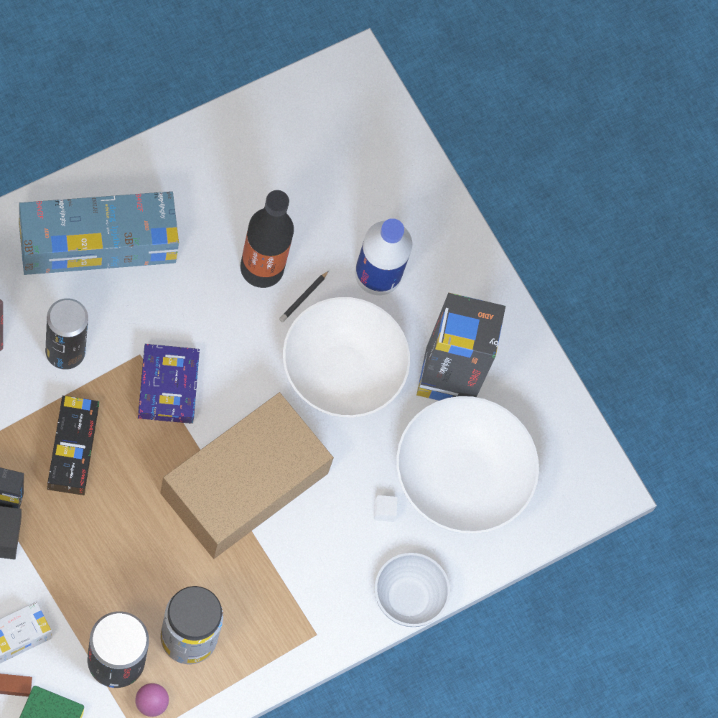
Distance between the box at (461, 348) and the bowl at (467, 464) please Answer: 22 cm.
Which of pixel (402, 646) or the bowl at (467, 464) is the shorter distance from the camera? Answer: The bowl at (467, 464).
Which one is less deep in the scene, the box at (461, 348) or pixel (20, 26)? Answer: The box at (461, 348).
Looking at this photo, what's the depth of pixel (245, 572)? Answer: 378 cm.
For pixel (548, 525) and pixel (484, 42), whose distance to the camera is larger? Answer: Pixel (484, 42).
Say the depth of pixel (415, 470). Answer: 384 cm.
